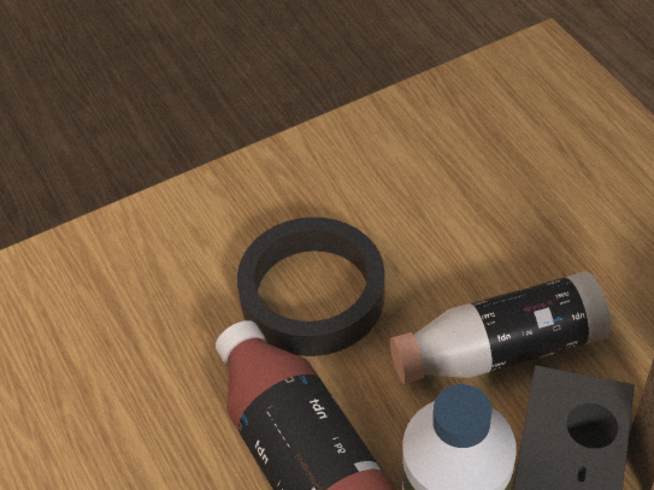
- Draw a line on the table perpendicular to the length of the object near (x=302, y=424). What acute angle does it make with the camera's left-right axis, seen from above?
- 27°.
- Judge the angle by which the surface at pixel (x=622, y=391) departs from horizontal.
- 0°.
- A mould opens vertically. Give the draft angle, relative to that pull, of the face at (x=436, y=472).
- 35°.
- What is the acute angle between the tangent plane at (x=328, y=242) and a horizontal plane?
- 90°.
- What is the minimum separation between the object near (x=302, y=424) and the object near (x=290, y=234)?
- 0.8 centimeters.
